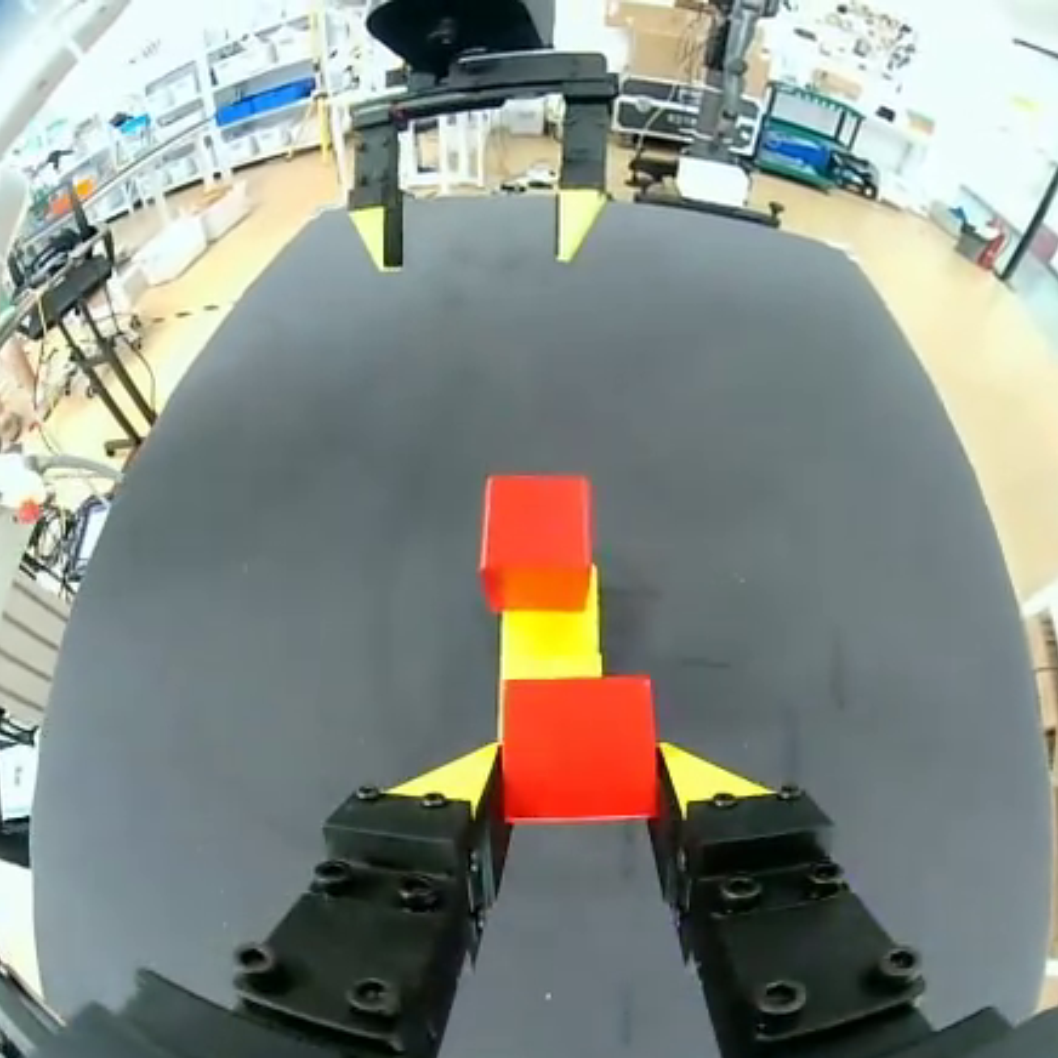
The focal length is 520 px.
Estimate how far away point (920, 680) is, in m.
0.252
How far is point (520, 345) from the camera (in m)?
0.346
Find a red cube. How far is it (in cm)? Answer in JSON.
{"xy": [537, 539], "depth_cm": 13.7}
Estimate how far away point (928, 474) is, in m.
0.332
